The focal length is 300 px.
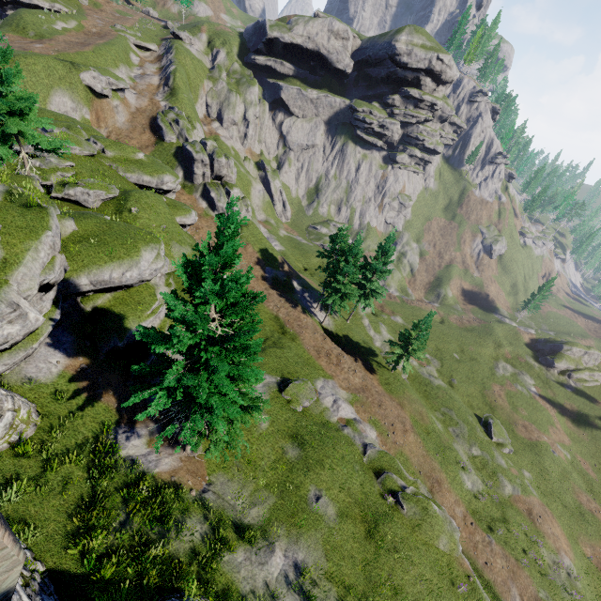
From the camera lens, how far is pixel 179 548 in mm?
12289

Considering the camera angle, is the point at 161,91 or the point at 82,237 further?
the point at 161,91

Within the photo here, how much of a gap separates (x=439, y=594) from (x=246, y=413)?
50.6ft

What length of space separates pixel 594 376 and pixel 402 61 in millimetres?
76102

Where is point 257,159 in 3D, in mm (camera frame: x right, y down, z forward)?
(-9607, -31775, 67562)

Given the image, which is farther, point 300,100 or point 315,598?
point 300,100

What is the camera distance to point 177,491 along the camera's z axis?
46.8 feet

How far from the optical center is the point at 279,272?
42875 mm

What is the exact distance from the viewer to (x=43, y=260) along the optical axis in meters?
13.6

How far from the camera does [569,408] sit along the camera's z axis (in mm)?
53250

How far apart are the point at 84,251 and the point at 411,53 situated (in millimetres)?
75440

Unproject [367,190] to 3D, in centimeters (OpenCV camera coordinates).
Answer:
(1691, -2779, 7569)

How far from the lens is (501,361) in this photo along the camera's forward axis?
59750 millimetres

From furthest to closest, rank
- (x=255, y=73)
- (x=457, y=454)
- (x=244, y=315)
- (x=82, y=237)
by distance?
(x=255, y=73), (x=457, y=454), (x=82, y=237), (x=244, y=315)

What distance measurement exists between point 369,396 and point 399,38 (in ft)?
240

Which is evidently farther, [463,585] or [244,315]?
[463,585]

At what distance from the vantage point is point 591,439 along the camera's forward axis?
49719 millimetres

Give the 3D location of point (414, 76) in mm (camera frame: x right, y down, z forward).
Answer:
(24917, -48911, 65625)

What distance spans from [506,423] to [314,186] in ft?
202

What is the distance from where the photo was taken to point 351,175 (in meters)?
74.5

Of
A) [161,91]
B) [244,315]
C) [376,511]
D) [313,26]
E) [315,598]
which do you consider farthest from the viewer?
[313,26]

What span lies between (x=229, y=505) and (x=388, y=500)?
1121 cm

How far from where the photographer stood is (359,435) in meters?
26.5
